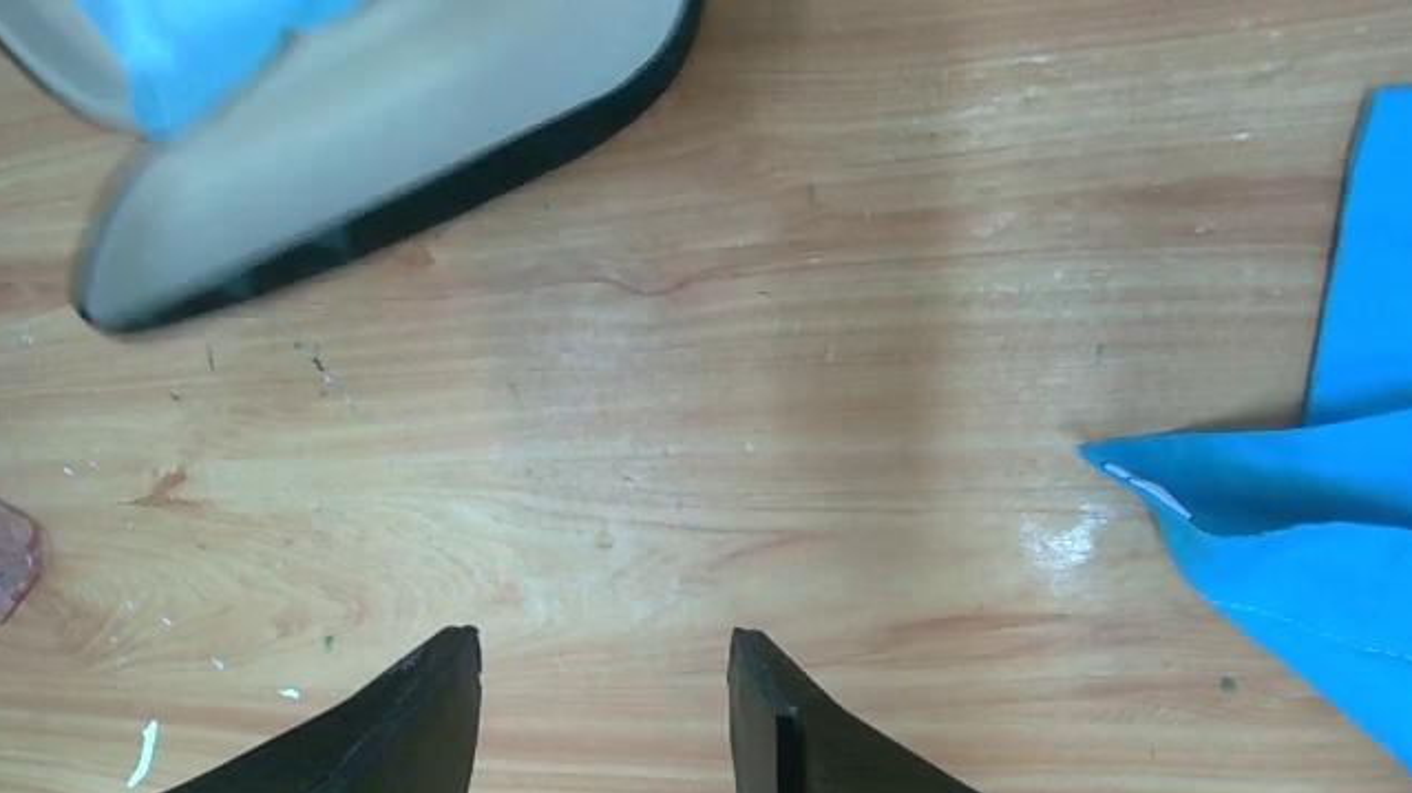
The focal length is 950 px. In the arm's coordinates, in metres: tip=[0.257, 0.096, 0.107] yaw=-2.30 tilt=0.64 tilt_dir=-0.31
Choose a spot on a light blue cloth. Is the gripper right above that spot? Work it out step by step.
Light blue cloth: at (195, 45)
Spot straight below the gripper: (724, 503)
Offset right in the picture: about -0.127 m
Offset up in the picture: about 0.106 m
Picture right, in the arm's axes = (cos(yaw), sin(yaw)) = (cos(-2.30), sin(-2.30)) = (-0.666, -0.746)
Picture up, in the arm's axes = (-sin(yaw), cos(yaw)) = (0.746, -0.666)
Move = offset right * picture right + offset up * picture up = -0.127 * (-0.666, -0.746) + 0.106 * (0.746, -0.666) = (0.164, 0.024) m
New position = tip + move = (0.257, 0.096) + (0.164, 0.024) = (0.421, 0.120) m
Distance to move = sqrt(0.164^2 + 0.024^2) = 0.166 m
Lined up (within 0.02 m)? 0.166 >= 0.02, so no
